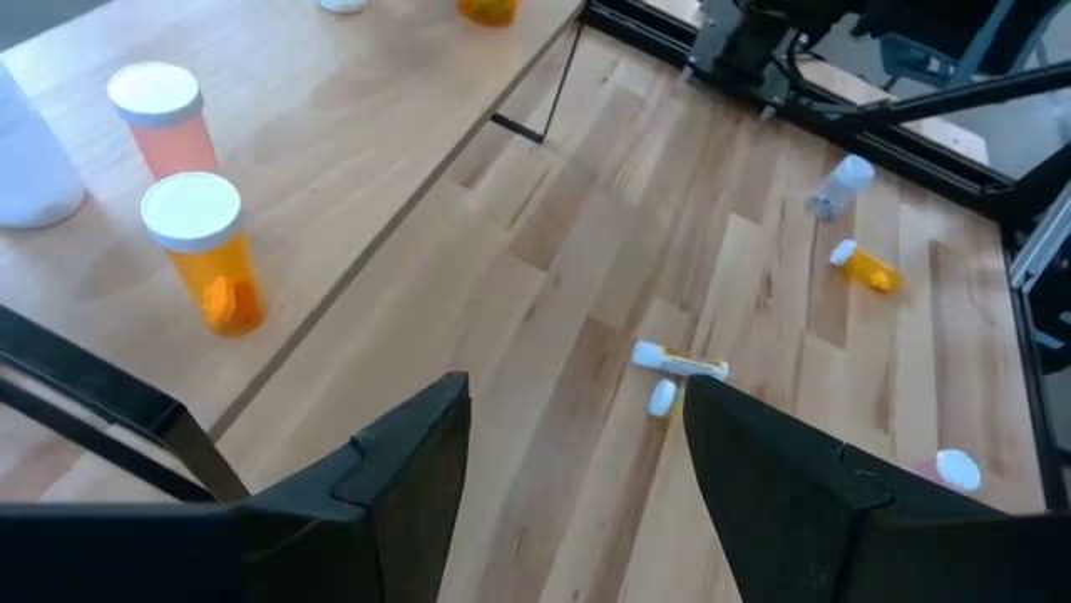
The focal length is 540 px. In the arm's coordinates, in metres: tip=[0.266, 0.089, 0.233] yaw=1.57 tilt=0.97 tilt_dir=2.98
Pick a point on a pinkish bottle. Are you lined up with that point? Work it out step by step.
Pinkish bottle: pixel (154, 91)
Going straight down, the gripper lands at: (458, 579)
Gap right in the image ≈ -0.133 m
Gap up in the image ≈ 0.113 m
Image right, in the arm's axes = (cos(yaw), sin(yaw)) = (cos(1.57), sin(1.57)) = (0.001, 1.000)
Image up, in the arm's axes = (-sin(yaw), cos(yaw)) = (-1.000, 0.001)
Move = gap right · image right + gap up · image up = -0.133 · (0.001, 1.000) + 0.113 · (-1.000, 0.001) = (-0.113, -0.133) m
Goal = tip + move = (0.266, 0.089) + (-0.113, -0.133) = (0.153, -0.044) m
Distance to move = √((-0.113)² + (-0.133)²) = 0.175 m
Lined up (within 0.02 m)? 0.175 ≥ 0.02, so no
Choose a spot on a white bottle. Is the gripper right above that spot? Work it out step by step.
White bottle: pixel (42, 191)
Going straight down, the gripper lands at: (458, 579)
Gap right in the image ≈ -0.180 m
Gap up in the image ≈ 0.100 m
Image right, in the arm's axes = (cos(yaw), sin(yaw)) = (cos(1.57), sin(1.57)) = (0.001, 1.000)
Image up, in the arm's axes = (-sin(yaw), cos(yaw)) = (-1.000, 0.001)
Move = gap right · image right + gap up · image up = -0.180 · (0.001, 1.000) + 0.100 · (-1.000, 0.001) = (-0.100, -0.180) m
Goal = tip + move = (0.266, 0.089) + (-0.100, -0.180) = (0.166, -0.091) m
Distance to move = √((-0.100)² + (-0.180)²) = 0.206 m
Lined up (within 0.02 m)? 0.206 ≥ 0.02, so no
